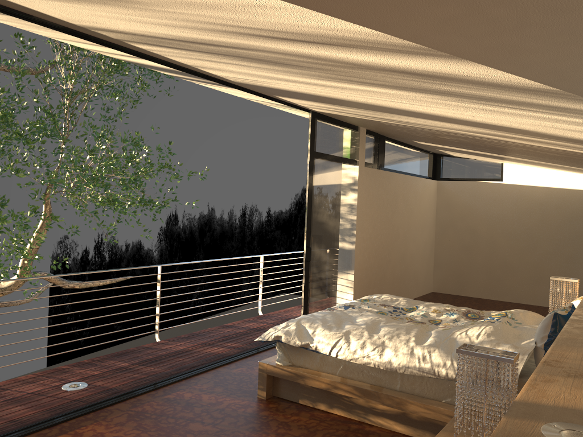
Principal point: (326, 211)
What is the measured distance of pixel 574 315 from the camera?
7.98 feet

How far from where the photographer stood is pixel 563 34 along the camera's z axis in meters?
1.87

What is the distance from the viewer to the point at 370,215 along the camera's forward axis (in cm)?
674

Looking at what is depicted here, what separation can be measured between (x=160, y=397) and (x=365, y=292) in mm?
3486

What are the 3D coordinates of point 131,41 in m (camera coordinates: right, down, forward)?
(-1.24, -1.08, 3.20)

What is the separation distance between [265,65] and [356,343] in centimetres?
194

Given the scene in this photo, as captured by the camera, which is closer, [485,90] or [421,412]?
[485,90]

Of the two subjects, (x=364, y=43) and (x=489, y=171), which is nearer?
(x=364, y=43)

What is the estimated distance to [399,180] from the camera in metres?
7.52

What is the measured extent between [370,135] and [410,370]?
406 cm

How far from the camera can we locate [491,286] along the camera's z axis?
8.42 meters

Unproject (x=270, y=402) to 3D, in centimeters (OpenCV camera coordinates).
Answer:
(-41, 140, 367)

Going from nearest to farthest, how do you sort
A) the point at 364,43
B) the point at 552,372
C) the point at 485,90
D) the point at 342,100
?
the point at 552,372, the point at 364,43, the point at 485,90, the point at 342,100

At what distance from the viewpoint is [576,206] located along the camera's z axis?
7.76 metres

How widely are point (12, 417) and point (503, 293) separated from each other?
7080mm

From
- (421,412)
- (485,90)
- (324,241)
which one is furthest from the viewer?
(324,241)

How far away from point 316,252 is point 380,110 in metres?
1.97

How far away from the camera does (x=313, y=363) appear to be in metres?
3.61

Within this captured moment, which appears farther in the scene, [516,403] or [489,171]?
[489,171]

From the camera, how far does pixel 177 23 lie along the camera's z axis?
2.48 meters

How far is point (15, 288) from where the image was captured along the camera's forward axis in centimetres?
955

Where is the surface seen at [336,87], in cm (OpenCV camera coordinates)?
(7, -88, 357)

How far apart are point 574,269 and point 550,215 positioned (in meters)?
0.90
